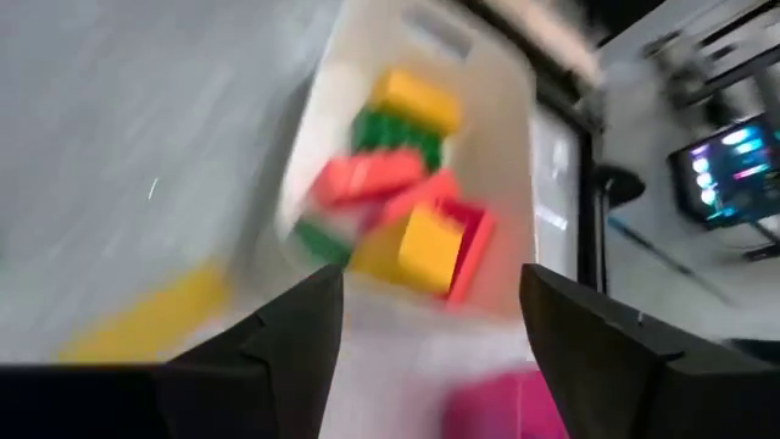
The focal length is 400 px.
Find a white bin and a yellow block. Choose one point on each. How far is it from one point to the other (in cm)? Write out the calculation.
White bin: at (418, 35), depth ~ 27.4 cm
Yellow block: at (402, 93), depth ~ 27.9 cm
Gap in the image plane ~ 4.0 cm
Depth gap = 27.9 - 27.4 = 0.5 cm
Distance = sqrt(gap in the image plane**2 + depth gap**2) = sqrt(4.0**2 + 0.5**2) = 4.0 cm
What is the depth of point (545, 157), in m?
0.401
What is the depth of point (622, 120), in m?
2.528
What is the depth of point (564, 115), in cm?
43.1
